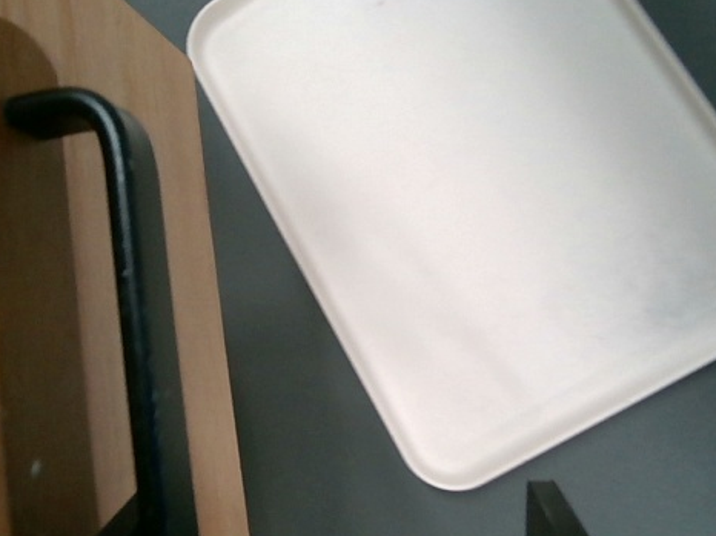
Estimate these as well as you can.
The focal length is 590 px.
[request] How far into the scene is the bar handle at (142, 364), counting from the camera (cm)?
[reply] 12.8 cm
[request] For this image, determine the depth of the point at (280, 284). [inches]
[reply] 16.3 in
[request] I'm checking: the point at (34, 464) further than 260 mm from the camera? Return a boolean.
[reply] false
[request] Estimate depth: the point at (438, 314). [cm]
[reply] 38.2 cm
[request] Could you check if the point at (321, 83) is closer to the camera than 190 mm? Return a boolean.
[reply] false
